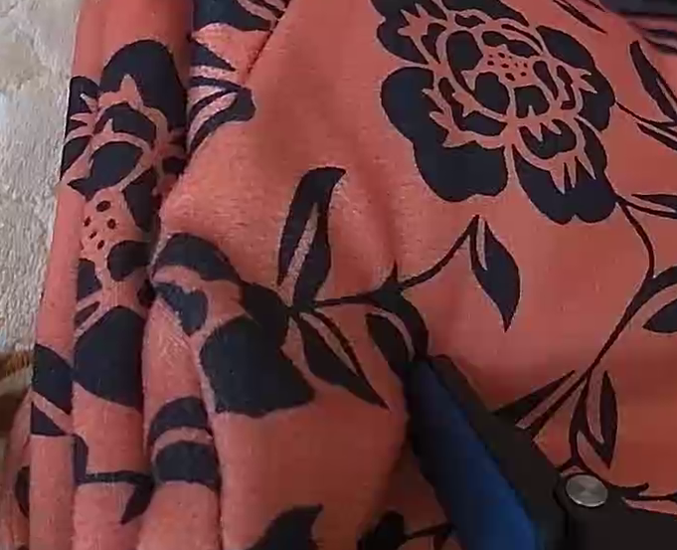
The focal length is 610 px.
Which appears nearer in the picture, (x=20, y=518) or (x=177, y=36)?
(x=20, y=518)

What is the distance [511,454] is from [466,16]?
0.103 metres

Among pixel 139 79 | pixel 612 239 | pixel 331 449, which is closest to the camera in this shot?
pixel 331 449

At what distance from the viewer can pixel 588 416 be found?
11.6 centimetres

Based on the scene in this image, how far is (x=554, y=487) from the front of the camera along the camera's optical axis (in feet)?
0.268

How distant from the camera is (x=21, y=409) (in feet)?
0.327

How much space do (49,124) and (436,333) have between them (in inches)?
4.03

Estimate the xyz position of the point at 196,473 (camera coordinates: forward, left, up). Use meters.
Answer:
(0.077, 0.018, -0.027)

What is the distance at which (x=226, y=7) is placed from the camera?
4.32 inches

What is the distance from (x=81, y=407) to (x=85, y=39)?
8.9cm

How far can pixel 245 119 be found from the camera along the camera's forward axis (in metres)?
0.099

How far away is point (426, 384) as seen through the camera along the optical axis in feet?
0.334

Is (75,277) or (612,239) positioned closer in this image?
(75,277)

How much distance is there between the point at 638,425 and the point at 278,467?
8.6 cm

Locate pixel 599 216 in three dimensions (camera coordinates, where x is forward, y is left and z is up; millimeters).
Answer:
(127, -59, 11)

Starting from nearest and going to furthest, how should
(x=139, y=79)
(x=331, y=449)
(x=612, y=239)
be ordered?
(x=331, y=449) < (x=139, y=79) < (x=612, y=239)

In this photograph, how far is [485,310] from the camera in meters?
0.111

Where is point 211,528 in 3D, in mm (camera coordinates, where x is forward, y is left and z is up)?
(74, 15, -34)

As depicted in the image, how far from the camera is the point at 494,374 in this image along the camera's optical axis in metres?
0.111

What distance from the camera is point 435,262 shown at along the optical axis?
0.109m

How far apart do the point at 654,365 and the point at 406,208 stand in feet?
0.225

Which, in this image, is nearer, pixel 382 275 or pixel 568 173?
pixel 382 275

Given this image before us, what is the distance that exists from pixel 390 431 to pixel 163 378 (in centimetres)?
3.6
